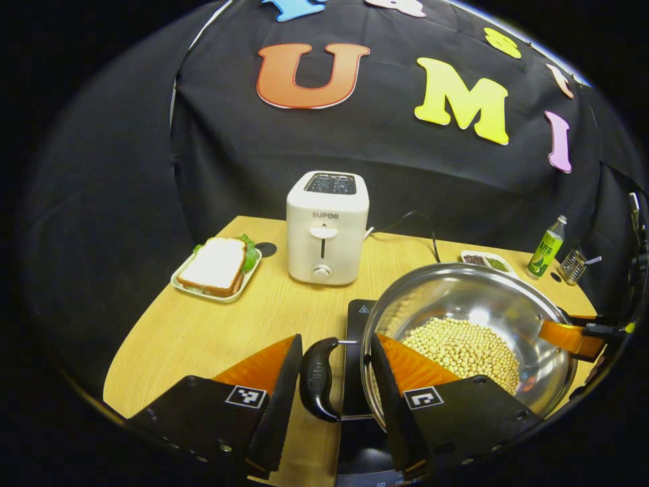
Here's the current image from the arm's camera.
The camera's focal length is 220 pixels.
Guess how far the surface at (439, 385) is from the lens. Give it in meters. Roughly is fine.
0.06
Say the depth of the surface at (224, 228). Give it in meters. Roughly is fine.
0.51
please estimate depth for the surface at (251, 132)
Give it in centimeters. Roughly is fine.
48
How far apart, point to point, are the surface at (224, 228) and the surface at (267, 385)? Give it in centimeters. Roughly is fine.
51
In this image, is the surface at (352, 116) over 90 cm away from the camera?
No.
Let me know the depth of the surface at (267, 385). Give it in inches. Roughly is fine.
3
